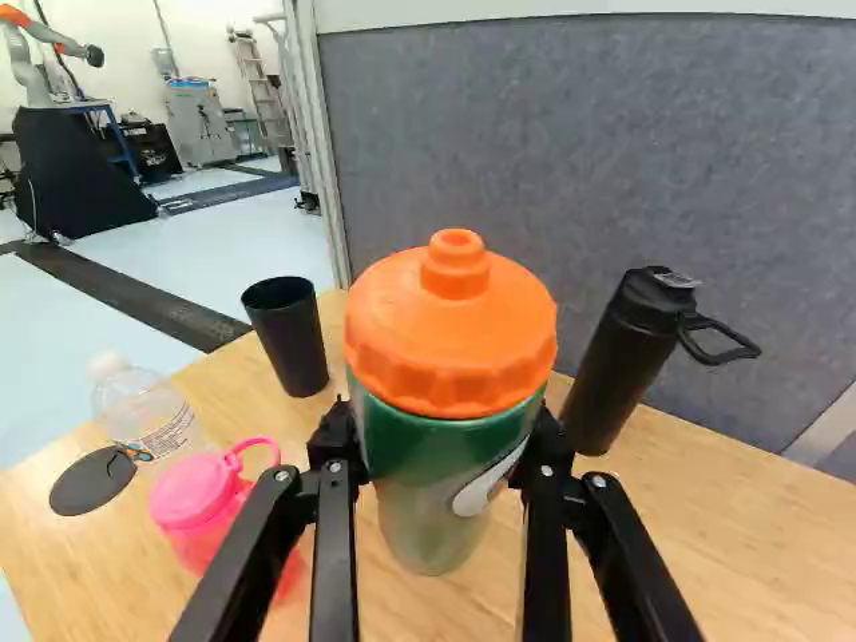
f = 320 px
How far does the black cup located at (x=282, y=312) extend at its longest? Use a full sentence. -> Measured end to end, the black cup located at (x=282, y=312) is approximately 18 centimeters.
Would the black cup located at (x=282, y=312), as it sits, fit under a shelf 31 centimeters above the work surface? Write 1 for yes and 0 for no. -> 1
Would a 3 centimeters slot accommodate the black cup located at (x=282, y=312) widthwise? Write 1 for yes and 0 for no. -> 0
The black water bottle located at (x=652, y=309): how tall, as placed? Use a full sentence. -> In this pose, the height of the black water bottle located at (x=652, y=309) is 25 centimeters.
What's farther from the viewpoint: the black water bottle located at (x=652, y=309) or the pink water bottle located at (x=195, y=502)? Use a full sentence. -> Of the black water bottle located at (x=652, y=309) and the pink water bottle located at (x=195, y=502), the camera is farther from the black water bottle.
